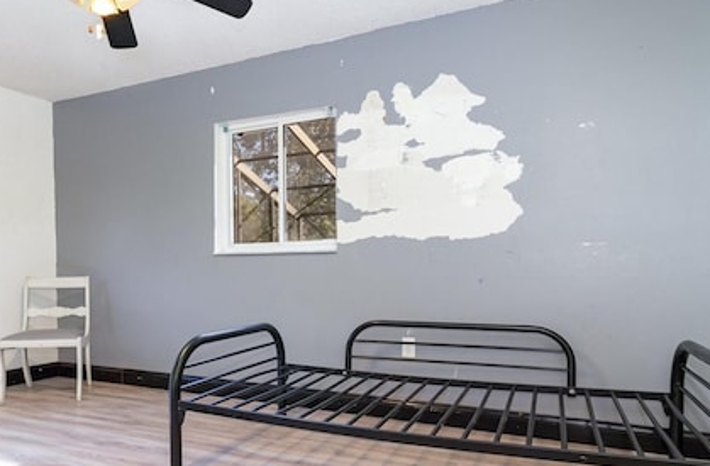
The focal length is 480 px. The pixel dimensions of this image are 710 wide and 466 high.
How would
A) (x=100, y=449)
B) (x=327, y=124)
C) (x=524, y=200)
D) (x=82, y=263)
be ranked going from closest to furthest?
(x=100, y=449) < (x=524, y=200) < (x=327, y=124) < (x=82, y=263)

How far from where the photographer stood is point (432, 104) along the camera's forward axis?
2.66 m

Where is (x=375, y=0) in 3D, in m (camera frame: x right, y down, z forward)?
(0.08, -1.13, 2.51)

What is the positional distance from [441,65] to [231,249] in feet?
5.44

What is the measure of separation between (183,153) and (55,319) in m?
1.72

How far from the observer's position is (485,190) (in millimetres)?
2531

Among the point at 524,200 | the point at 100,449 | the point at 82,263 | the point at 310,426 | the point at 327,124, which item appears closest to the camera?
the point at 310,426

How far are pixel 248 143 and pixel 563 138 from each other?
1876 millimetres

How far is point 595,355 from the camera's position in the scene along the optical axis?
7.63ft

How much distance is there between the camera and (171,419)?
179 cm

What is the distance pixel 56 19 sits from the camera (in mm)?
2524

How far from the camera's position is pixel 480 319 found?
98.4 inches

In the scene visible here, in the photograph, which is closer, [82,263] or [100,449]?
[100,449]

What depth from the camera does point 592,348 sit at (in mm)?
2330

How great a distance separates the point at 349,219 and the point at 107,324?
6.79 ft

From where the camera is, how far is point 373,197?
8.99 feet

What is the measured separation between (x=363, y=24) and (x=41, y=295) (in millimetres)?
3007

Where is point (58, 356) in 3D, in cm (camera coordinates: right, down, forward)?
(-240, 100, 355)

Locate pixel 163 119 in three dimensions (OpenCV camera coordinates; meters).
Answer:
(-1.36, -0.79, 3.35)

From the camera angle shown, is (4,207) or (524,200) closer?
(524,200)

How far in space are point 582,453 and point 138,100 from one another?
11.2 feet

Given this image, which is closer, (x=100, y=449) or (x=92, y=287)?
(x=100, y=449)

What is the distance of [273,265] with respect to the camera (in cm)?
296
